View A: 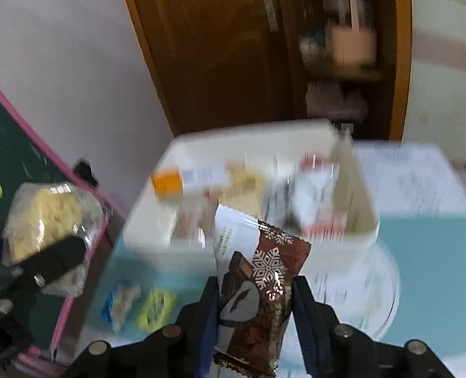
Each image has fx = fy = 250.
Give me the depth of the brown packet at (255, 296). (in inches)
about 3.9 inches
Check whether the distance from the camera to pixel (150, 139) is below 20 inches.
no
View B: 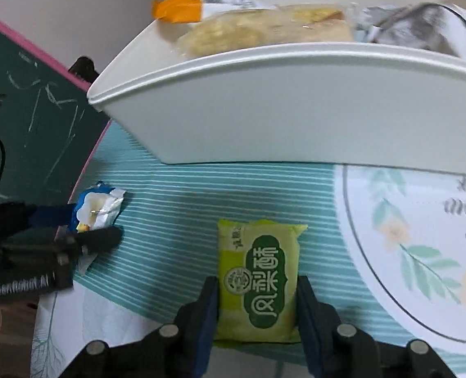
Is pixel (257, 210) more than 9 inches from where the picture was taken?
no
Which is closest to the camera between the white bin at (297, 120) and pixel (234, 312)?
pixel (234, 312)
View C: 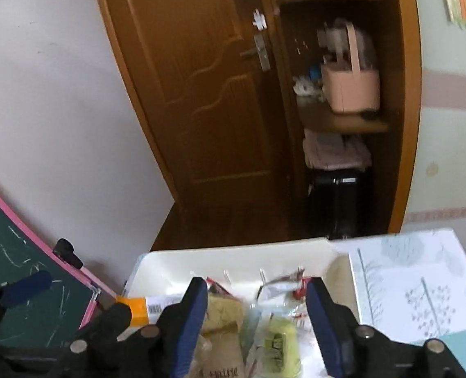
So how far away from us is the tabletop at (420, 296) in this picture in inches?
about 10.8 inches
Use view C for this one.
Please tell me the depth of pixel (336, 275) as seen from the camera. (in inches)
about 13.0 inches
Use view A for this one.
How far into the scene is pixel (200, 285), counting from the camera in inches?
about 12.8 inches
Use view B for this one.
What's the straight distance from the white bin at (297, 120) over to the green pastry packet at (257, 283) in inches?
about 3.3 inches
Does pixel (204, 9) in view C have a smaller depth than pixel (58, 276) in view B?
no
